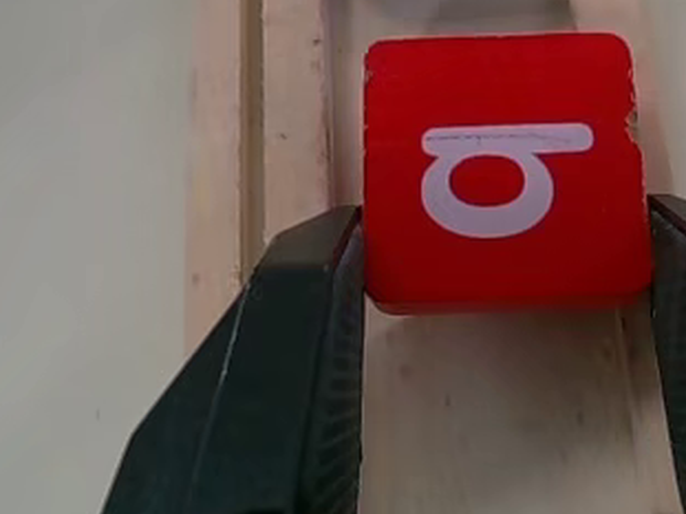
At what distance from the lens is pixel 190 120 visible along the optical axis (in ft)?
0.412

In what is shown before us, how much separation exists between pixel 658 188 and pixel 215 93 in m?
0.063

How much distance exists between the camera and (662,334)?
91 mm

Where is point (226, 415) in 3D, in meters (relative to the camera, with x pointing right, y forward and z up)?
(-0.008, 0.067, -0.012)

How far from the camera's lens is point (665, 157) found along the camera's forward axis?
0.375ft

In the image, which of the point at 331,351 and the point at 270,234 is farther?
the point at 270,234

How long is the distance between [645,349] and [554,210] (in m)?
0.026

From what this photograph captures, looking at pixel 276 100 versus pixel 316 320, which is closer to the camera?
pixel 316 320

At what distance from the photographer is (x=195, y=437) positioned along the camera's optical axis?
2.63 inches

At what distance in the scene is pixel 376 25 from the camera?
126mm

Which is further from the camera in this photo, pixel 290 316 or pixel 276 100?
pixel 276 100

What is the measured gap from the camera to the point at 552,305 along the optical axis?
0.305 feet

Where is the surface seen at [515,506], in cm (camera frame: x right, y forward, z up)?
(2.1, 10.6, -3.0)

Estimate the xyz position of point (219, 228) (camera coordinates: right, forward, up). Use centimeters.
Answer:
(-1.6, 11.9, 0.4)

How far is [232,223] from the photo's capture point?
0.388 feet

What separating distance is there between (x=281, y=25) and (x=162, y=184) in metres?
0.028

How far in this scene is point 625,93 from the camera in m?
0.095

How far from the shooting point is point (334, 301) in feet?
0.251

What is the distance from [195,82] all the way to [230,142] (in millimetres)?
12

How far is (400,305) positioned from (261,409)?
3.2cm

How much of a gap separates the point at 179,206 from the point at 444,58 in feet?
0.147
